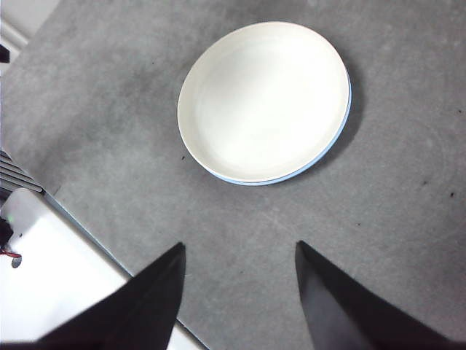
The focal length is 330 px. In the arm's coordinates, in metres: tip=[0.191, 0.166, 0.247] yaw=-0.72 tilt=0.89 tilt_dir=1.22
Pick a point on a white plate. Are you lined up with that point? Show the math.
White plate: at (263, 98)
Spot straight below the gripper: (333, 301)
Gap right in the image ≈ -0.054 m
Gap up in the image ≈ 0.235 m
Image right, in the arm's axes = (cos(yaw), sin(yaw)) = (cos(-0.72), sin(-0.72)) = (0.752, -0.659)
Image up, in the arm's axes = (-sin(yaw), cos(yaw)) = (0.659, 0.752)
Move = gap right × image right + gap up × image up = -0.054 × (0.752, -0.659) + 0.235 × (0.659, 0.752) = (0.114, 0.212) m
Goal = tip + move = (0.191, 0.166) + (0.114, 0.212) = (0.305, 0.378) m
Distance to move = √(0.114² + 0.212²) = 0.241 m
Lined up (within 0.02 m)? 0.241 ≥ 0.02, so no
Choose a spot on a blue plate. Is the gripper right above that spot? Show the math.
Blue plate: at (342, 124)
Spot straight below the gripper: (333, 301)
Gap right in the image ≈ 0.033 m
Gap up in the image ≈ 0.169 m
Image right, in the arm's axes = (cos(yaw), sin(yaw)) = (cos(-0.72), sin(-0.72)) = (0.752, -0.659)
Image up, in the arm's axes = (-sin(yaw), cos(yaw)) = (0.659, 0.752)
Move = gap right × image right + gap up × image up = 0.033 × (0.752, -0.659) + 0.169 × (0.659, 0.752) = (0.136, 0.105) m
Goal = tip + move = (0.191, 0.166) + (0.136, 0.105) = (0.327, 0.271) m
Distance to move = √(0.136² + 0.105²) = 0.172 m
Lined up (within 0.02 m)? 0.172 ≥ 0.02, so no
